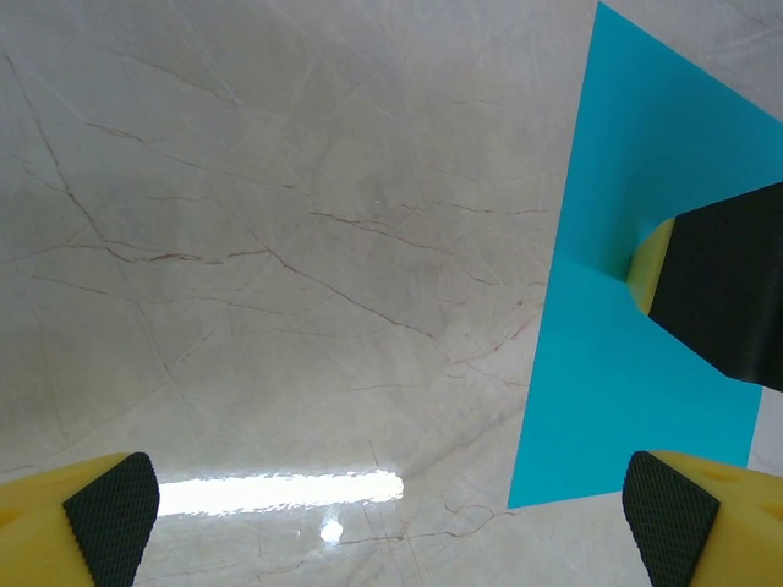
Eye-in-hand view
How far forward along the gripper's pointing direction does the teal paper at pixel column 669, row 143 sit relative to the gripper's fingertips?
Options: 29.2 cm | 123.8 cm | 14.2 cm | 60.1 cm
14.2 cm
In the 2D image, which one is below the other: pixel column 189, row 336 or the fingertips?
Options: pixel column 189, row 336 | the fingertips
the fingertips
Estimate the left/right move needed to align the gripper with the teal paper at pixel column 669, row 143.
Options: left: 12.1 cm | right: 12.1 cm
right: 12.1 cm
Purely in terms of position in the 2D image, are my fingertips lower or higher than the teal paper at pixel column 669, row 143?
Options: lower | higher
lower
